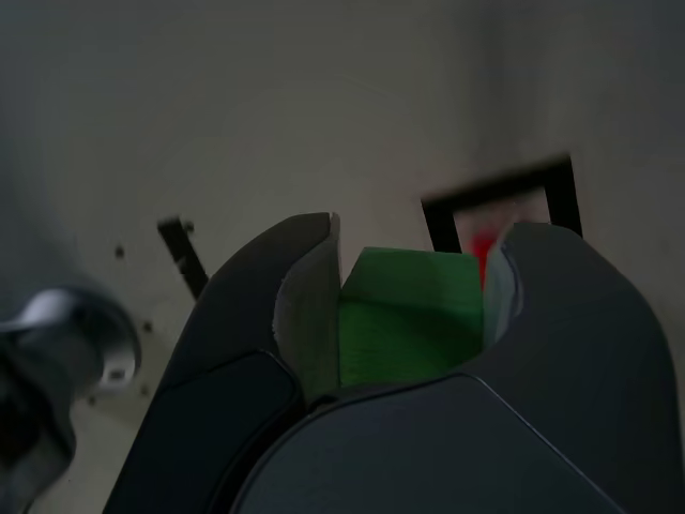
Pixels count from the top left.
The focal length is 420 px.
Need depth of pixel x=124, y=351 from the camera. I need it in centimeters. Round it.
That's 35 cm.
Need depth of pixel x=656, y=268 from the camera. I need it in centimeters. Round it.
That's 28 cm.
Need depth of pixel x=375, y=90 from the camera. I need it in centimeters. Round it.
That's 26 cm.
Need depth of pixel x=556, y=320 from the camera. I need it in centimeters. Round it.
That's 7 cm.
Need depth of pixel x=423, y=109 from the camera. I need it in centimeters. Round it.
That's 26 cm.
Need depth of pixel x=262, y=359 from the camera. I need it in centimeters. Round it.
That's 7 cm.
